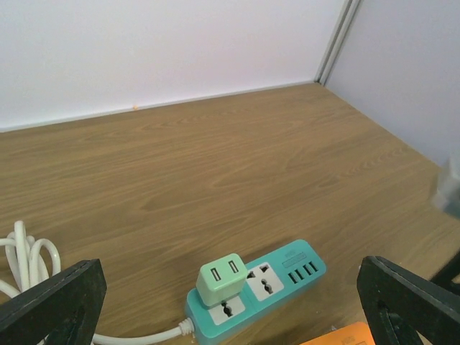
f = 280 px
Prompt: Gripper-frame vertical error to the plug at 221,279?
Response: Down: 4.5 in

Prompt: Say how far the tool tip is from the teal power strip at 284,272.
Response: 9.1 in

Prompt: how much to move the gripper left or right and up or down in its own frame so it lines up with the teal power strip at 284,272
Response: Right: 2.4 in / down: 6.1 in

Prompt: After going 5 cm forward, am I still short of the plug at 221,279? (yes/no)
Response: Yes

